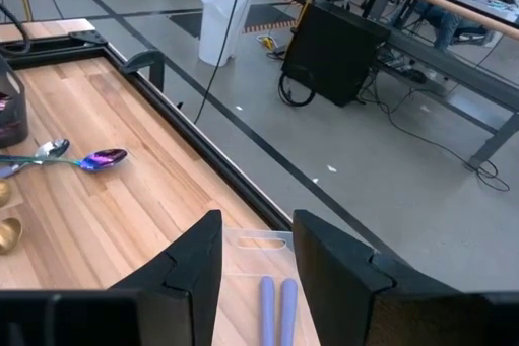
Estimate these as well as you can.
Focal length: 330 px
Before grasping the gold spoon at pixel (6, 230), what lateral and vertical alignment move is needed?

left 273 mm; down 149 mm

The iridescent spoon at pixel (102, 159) closer than 200 mm to the fingertips? Return a boolean.

false

What is the depth value of the gold spoon at pixel (6, 230)?

about 379 mm

